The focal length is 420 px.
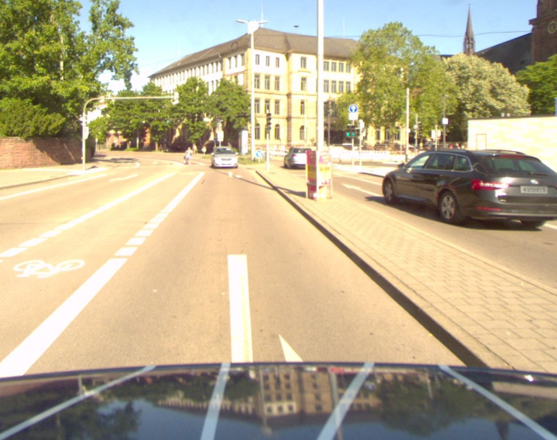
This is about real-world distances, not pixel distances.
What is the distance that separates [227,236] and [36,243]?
3.55 meters

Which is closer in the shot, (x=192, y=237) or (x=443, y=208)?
(x=192, y=237)

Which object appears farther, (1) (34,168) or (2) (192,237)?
(1) (34,168)

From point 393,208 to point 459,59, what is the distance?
66491 millimetres

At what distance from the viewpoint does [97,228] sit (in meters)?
8.85

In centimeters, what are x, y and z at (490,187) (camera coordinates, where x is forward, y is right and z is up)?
(779, 358, 61)

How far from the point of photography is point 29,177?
21.3m

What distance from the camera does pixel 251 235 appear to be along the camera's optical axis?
8.14m

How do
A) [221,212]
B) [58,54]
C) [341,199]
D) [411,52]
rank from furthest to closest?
[411,52]
[58,54]
[341,199]
[221,212]

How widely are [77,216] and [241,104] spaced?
5734cm

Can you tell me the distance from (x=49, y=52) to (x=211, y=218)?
2673cm

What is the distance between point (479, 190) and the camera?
25.7 feet

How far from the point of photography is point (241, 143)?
221 feet

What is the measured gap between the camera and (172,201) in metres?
13.1

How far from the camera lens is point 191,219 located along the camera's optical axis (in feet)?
32.4

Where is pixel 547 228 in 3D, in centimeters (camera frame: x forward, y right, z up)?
(777, 440, -7)

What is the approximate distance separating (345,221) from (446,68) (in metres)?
69.2

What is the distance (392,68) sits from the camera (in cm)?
6263

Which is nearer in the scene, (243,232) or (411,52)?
(243,232)

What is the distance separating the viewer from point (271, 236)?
8018 millimetres

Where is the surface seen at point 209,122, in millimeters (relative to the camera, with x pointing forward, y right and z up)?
(76583, -13119, 18178)

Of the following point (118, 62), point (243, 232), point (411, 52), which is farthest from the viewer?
point (411, 52)

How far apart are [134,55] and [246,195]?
91.5 feet
